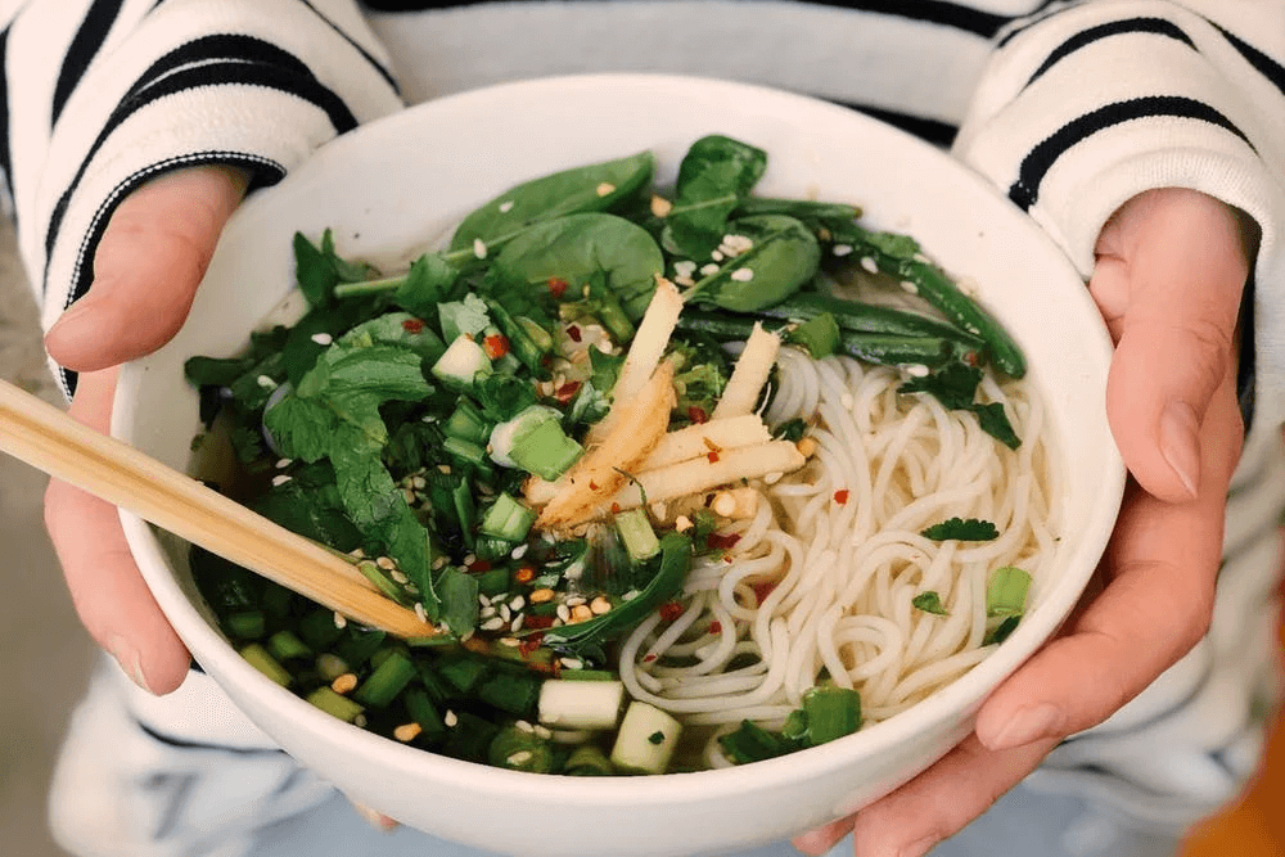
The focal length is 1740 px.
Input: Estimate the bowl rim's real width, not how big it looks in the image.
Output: ~16.1 centimeters
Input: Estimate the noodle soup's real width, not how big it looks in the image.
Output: ~15.9 centimeters
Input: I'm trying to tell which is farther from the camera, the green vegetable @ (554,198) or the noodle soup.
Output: The green vegetable
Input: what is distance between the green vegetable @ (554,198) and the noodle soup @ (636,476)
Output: ~8.2 centimeters
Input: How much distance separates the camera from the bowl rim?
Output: ~28.0 centimeters
